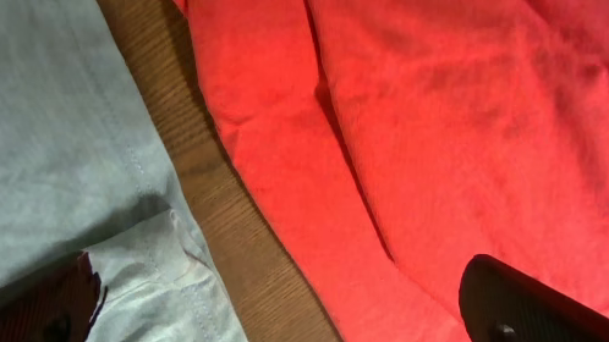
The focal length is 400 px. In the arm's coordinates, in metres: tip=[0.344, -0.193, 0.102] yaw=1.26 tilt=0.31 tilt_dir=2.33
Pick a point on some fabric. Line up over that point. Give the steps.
Fabric: at (32, 171)
Spot straight below the gripper: (247, 167)
Gap right in the image ≈ -0.101 m
Gap up in the image ≈ -0.001 m
Image right, in the arm's axes = (cos(yaw), sin(yaw)) = (cos(1.26), sin(1.26)) = (0.306, 0.952)
Image up, in the arm's axes = (-sin(yaw), cos(yaw)) = (-0.952, 0.306)
Move = gap right · image right + gap up · image up = -0.101 · (0.306, 0.952) + (-0.001) · (-0.952, 0.306) = (-0.030, -0.096) m
Target = tip + move = (0.344, -0.193) + (-0.030, -0.096) = (0.314, -0.289) m
Length of the move = √((-0.030)² + (-0.096)²) = 0.101 m
Lined up to begin with (within 0.02 m)? 0.101 ≥ 0.02, so no
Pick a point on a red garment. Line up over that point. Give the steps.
Red garment: at (478, 18)
Spot straight below the gripper: (247, 167)
Gap right in the image ≈ 0.118 m
Gap up in the image ≈ 0.073 m
Image right, in the arm's axes = (cos(yaw), sin(yaw)) = (cos(1.26), sin(1.26)) = (0.306, 0.952)
Image up, in the arm's axes = (-sin(yaw), cos(yaw)) = (-0.952, 0.306)
Move = gap right · image right + gap up · image up = 0.118 · (0.306, 0.952) + 0.073 · (-0.952, 0.306) = (-0.033, 0.135) m
Target = tip + move = (0.344, -0.193) + (-0.033, 0.135) = (0.311, -0.058) m
Length of the move = √((-0.033)² + 0.135²) = 0.139 m
Lined up to begin with (within 0.02 m)? 0.139 ≥ 0.02, so no
